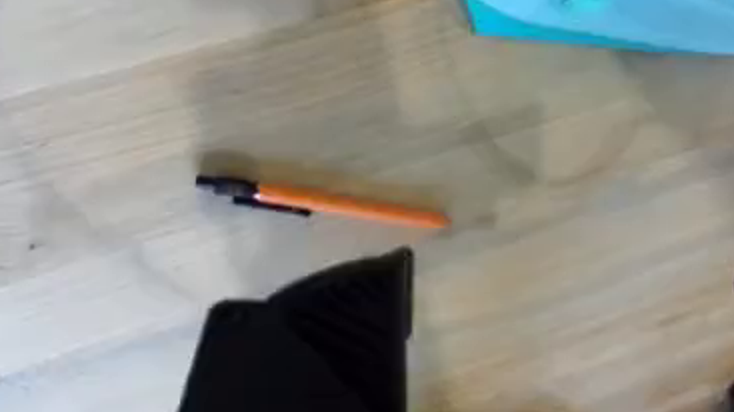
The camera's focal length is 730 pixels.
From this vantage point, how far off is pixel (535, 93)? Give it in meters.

0.429 m

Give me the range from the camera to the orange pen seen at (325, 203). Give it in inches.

16.3 in

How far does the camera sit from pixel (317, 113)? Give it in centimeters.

40.7 cm

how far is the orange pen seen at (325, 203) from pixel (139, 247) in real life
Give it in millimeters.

103 mm

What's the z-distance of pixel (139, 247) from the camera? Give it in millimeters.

405 mm

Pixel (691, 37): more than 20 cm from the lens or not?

yep

